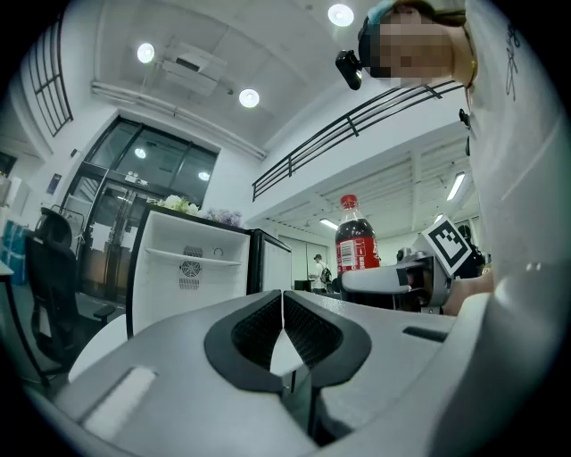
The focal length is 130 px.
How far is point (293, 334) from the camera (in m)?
0.091
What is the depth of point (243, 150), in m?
4.018
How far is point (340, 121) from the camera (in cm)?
213.0
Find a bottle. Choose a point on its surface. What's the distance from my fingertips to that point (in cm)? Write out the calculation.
Where the fingertips would meet: pixel (294, 288), depth ≈ 11.0 cm
Bottle: pixel (357, 243), depth ≈ 17.4 cm
Ahead = object depth − fingertip depth = 17.4 − 11.0 = 6.4 cm
Right of the fingertips ≈ 9.3 cm
Down from the fingertips ≈ -3.1 cm
Straight-line distance = √(ahead² + right² + down²) = √(6.4² + 9.3² + (-3.1)²) = 11.7 cm
